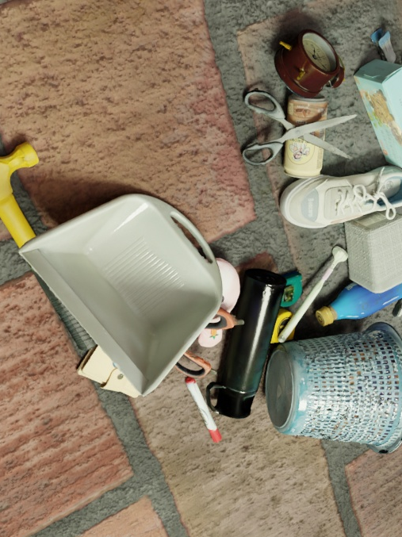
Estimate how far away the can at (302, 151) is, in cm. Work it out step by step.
Edge pixels: (306, 98), (300, 178)
Actual size across the line of sight ≈ 11.9 cm
Size in the image = √((306 − 300)² + (178 − 98)²) = 80 px
Focal length ≈ 730 px
Depth = focal length × actual size ÷ size in the image = 730 × 11.9 ÷ 80 = 108.6 cm
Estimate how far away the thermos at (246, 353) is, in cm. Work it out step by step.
Edge pixels: (269, 270), (224, 415)
Actual size across the line of sight ≈ 24.3 cm
Size in the image = √((269 − 224)² + (415 − 270)²) = 152 px
Depth = focal length × actual size ÷ size in the image = 730 × 24.3 ÷ 152 = 116.7 cm
